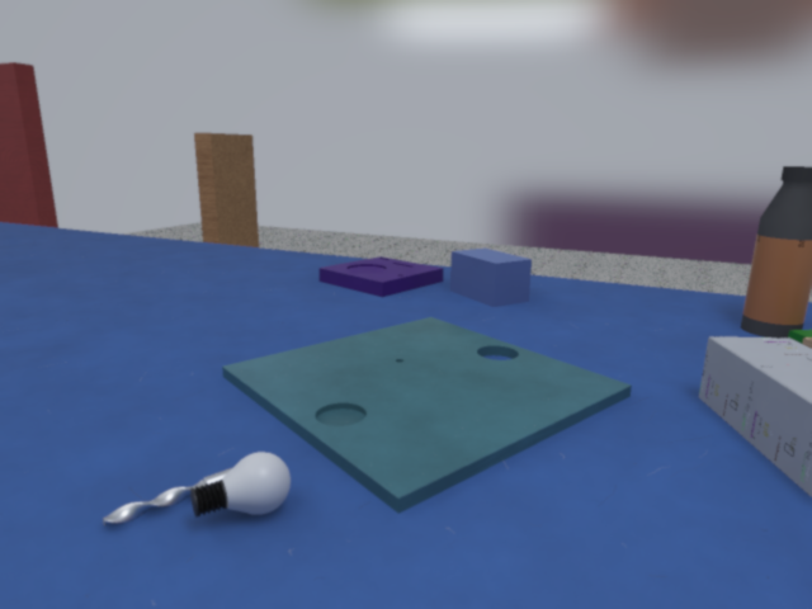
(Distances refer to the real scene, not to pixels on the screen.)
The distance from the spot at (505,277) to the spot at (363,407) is 0.322 metres.
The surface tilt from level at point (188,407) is 0 deg.
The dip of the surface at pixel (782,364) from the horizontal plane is 0 deg.
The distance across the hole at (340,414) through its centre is 0.033 metres.
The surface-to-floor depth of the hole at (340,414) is 0.004 metres.
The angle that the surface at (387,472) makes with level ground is 0 deg.
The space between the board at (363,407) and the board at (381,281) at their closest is 0.122 metres.
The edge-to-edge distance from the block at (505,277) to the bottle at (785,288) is 0.220 metres.
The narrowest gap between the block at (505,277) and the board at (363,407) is 0.103 metres.
